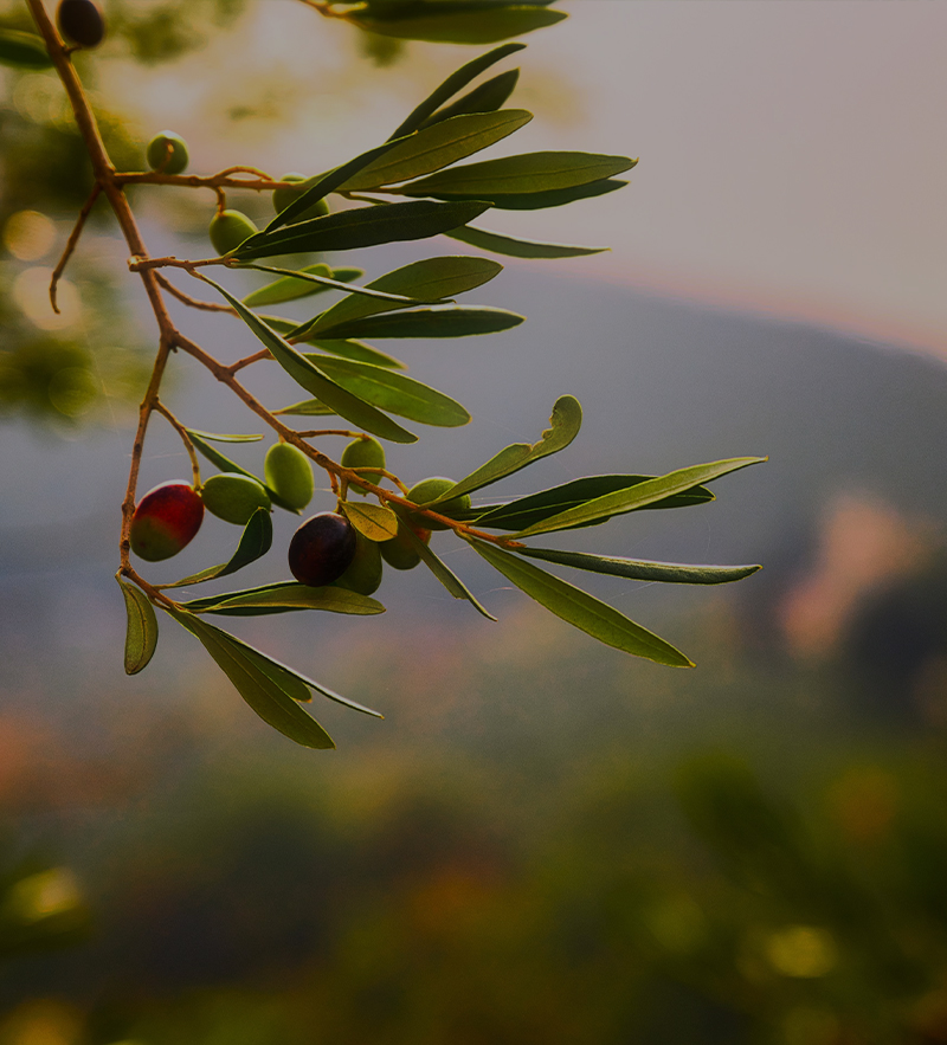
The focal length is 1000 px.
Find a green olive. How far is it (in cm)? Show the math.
Location: (289, 475)
Opposite edges: (275, 443), (304, 507)
Size in the image = sqrt((304 - 275)^2 + (507 - 443)^2) = 70 px
True size ≈ 1.7 cm
Distance from the camera = focal length * true size / size in the image = 1000 * 1.7 / 70 = 24.3 cm
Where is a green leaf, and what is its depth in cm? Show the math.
Location: (362, 227)
Opposite edges: (234, 251), (488, 206)
Size in the image = sqrt((488 - 234)^2 + (251 - 206)^2) = 258 px
True size ≈ 5.1 cm
Distance from the camera = focal length * true size / size in the image = 1000 * 5.1 / 258 = 19.8 cm
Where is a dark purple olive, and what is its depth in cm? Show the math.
Location: (322, 549)
Opposite edges: (301, 584), (342, 516)
Size in the image = sqrt((342 - 301)^2 + (584 - 516)^2) = 79 px
True size ≈ 1.7 cm
Distance from the camera = focal length * true size / size in the image = 1000 * 1.7 / 79 = 21.5 cm
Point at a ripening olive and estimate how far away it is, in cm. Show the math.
Location: (166, 521)
Opposite edges: (139, 556), (192, 486)
Size in the image = sqrt((192 - 139)^2 + (556 - 486)^2) = 88 px
True size ≈ 2.0 cm
Distance from the camera = focal length * true size / size in the image = 1000 * 2.0 / 88 = 22.7 cm
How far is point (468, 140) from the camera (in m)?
0.20
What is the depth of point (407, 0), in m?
0.22
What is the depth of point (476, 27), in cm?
22.6
